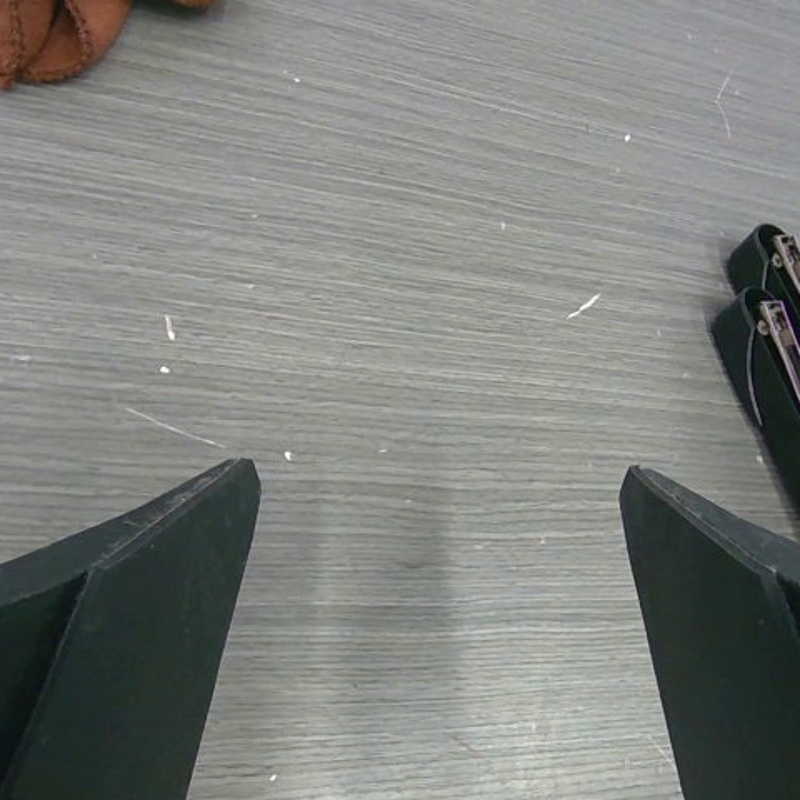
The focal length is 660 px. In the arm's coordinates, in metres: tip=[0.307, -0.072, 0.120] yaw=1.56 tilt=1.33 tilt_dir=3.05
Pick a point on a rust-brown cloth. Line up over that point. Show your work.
Rust-brown cloth: at (25, 40)
Spot straight below the gripper: (352, 562)
Error right in the image ~ -0.148 m
Error up in the image ~ 0.189 m
Image right, in the arm's axes = (cos(yaw), sin(yaw)) = (cos(1.56), sin(1.56)) = (0.011, 1.000)
Image up, in the arm's axes = (-sin(yaw), cos(yaw)) = (-1.000, 0.011)
Move = error right * image right + error up * image up = -0.148 * (0.011, 1.000) + 0.189 * (-1.000, 0.011) = (-0.191, -0.146) m
Goal = tip + move = (0.307, -0.072) + (-0.191, -0.146) = (0.116, -0.218) m
Length of the move = sqrt((-0.191)**2 + (-0.146)**2) = 0.240 m
Lined up before the move (within 0.02 m)? 0.240 >= 0.02, so no
